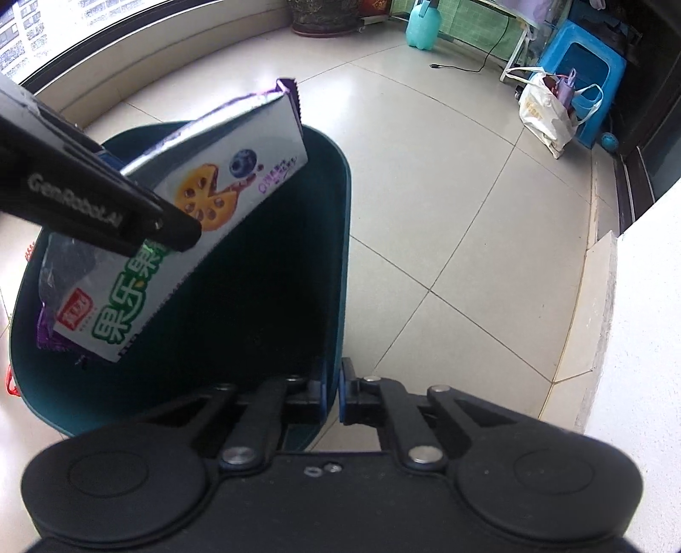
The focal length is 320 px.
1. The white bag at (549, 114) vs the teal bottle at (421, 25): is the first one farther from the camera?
No.
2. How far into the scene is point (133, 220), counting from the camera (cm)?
9.6 centimetres.
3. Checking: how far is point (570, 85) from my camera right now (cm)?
60.1 centimetres.
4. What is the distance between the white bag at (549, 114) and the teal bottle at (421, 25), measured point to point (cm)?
67.1 centimetres.
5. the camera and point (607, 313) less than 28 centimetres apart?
No.
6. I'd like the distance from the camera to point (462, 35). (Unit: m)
1.100 metres.
